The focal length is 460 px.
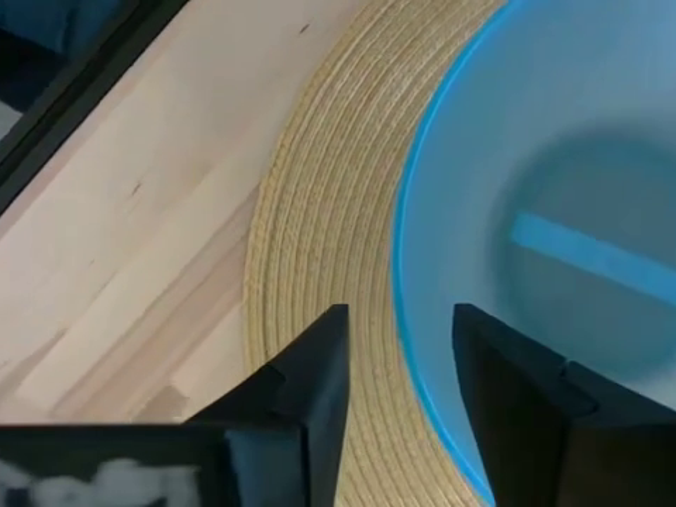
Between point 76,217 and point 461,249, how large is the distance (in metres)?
0.152

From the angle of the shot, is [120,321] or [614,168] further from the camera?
[120,321]

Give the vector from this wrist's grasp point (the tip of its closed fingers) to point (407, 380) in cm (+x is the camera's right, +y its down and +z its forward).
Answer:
(1.0, 3.1, 6.8)

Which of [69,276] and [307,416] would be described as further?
[69,276]

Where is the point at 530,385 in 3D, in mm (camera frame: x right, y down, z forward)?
(29, 20, 68)

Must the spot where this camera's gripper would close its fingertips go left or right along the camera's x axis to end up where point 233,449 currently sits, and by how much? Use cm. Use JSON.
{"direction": "left", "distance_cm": 2.5}

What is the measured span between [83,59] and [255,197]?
0.286ft

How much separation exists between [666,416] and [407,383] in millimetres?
122

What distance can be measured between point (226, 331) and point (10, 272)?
0.298 feet

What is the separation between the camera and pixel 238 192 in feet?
0.600

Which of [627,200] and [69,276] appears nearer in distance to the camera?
[627,200]

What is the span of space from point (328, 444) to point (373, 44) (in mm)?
151

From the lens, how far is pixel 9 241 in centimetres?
19.2

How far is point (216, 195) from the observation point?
18.4 centimetres

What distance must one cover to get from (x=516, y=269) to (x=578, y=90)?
0.225 feet

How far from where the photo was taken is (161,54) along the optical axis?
0.185 metres

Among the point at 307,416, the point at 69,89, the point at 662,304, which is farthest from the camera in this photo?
the point at 69,89

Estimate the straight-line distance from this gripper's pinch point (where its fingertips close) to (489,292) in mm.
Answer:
76

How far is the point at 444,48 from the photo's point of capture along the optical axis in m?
0.174

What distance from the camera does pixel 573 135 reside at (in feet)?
0.549

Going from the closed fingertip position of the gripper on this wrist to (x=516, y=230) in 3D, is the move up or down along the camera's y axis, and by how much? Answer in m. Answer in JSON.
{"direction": "up", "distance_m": 0.027}

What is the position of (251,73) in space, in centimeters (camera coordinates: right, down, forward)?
(-3.4, -7.0, 18.2)

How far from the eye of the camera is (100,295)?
189 mm

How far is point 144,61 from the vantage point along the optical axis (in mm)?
186

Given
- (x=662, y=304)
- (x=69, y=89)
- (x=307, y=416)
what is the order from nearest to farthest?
(x=307, y=416) → (x=662, y=304) → (x=69, y=89)

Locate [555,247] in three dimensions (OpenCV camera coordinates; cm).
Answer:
(8.2, -0.2, 16.9)

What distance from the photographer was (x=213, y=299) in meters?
0.184
